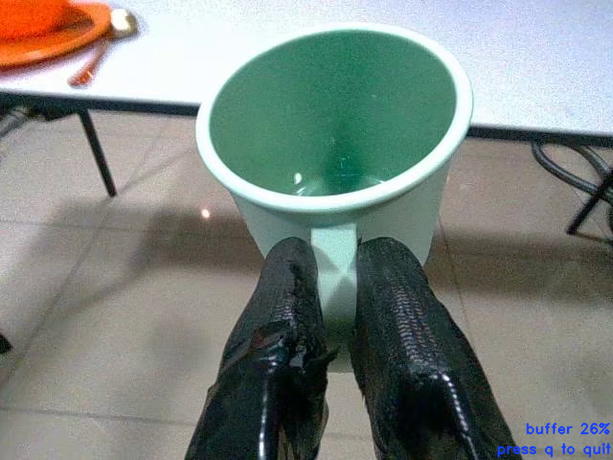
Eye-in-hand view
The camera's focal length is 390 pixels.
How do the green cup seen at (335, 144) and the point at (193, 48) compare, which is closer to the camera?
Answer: green cup seen at (335, 144)
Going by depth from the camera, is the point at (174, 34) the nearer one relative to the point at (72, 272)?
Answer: Yes.
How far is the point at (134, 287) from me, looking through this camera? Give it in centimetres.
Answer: 98.0
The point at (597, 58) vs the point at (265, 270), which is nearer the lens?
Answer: point at (265, 270)
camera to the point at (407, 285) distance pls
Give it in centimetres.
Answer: 7.0
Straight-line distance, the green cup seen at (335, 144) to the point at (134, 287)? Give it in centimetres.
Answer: 94.9
